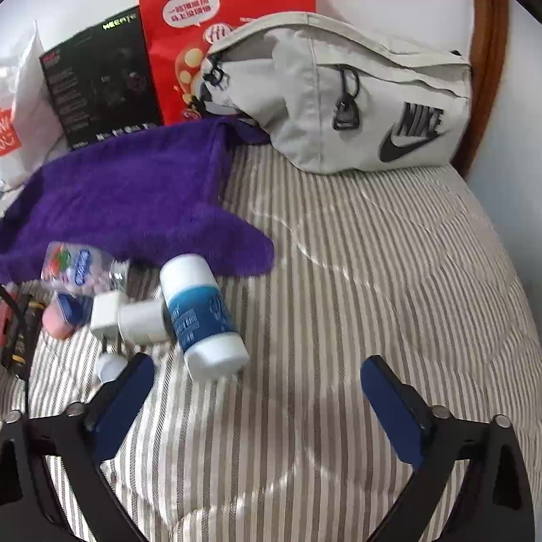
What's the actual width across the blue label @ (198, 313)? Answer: 3.3 cm.
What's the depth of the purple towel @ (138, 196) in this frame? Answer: 24.9 cm.
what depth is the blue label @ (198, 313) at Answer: 14.0 cm.
